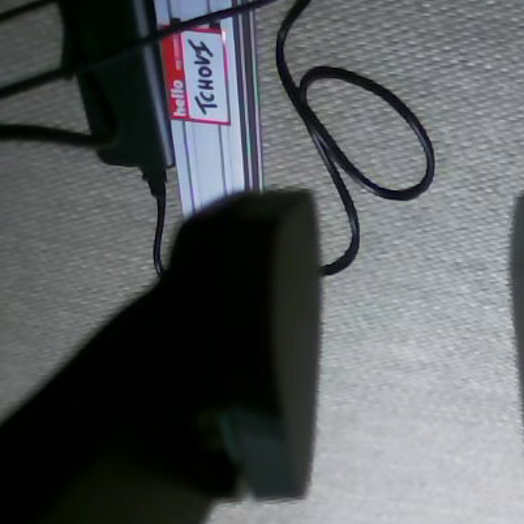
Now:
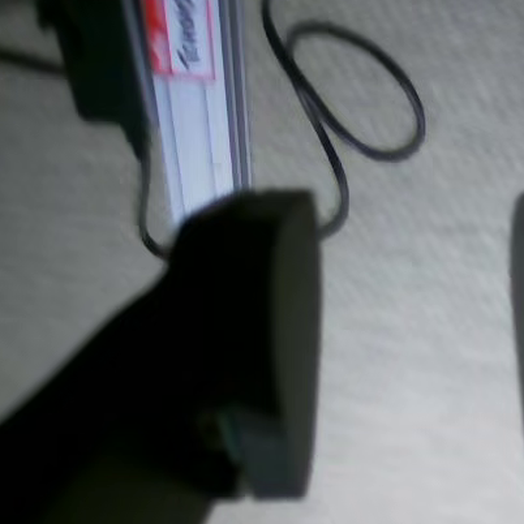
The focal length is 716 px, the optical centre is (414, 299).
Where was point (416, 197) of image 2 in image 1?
[425, 234]
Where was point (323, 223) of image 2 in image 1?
[333, 257]
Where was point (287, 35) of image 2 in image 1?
[300, 79]
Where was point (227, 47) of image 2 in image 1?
[243, 93]
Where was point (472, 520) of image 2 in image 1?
out of view
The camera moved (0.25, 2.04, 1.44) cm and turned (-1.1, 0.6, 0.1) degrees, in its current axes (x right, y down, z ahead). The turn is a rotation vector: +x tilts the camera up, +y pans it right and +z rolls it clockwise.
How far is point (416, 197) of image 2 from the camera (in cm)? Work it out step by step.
In image 1: (425, 234)
Lens distortion: small
With the camera's turn undone = (425, 234) rotated by (1.1, -0.6, -0.1) degrees = (417, 220)
Parallax in y = 220 - 197 = 23 px
Pixels from centre = 220 - 299 = -79 px
Depth = (focal length * move down - pixels from centre * move ahead) / parallax = (716 * 2.04 - (-79) * 1.44) / 23 = (1460.64 - (-113.76)) / 23 = 1574.4 / 23 = 68.5 cm
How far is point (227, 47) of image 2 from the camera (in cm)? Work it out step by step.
In image 1: (243, 93)
Lens distortion: small
With the camera's turn undone = (243, 93) rotated by (1.1, -0.6, -0.1) degrees = (234, 78)
Parallax in y = 78 - 47 = 31 px
Pixels from centre = 78 - 299 = -221 px
Depth = (focal length * move down - pixels from centre * move ahead) / parallax = (716 * 2.04 - (-221) * 1.44) / 31 = (1460.64 - (-318.24)) / 31 = 1778.88 / 31 = 57.4 cm
